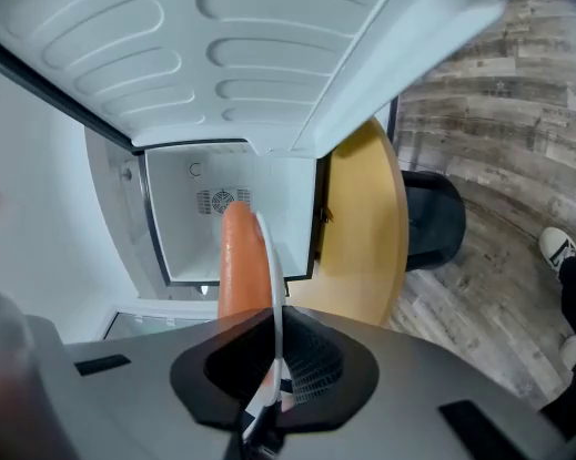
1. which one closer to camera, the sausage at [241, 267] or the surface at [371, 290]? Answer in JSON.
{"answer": "sausage at [241, 267]"}
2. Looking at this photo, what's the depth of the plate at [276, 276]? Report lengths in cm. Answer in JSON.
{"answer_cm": 11.4}
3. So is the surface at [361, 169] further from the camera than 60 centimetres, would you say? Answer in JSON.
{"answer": false}
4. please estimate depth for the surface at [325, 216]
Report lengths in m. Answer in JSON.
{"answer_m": 0.428}
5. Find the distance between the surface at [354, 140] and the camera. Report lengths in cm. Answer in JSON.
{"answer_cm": 30.7}
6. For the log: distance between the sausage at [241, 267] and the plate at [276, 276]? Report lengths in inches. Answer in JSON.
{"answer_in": 1.0}
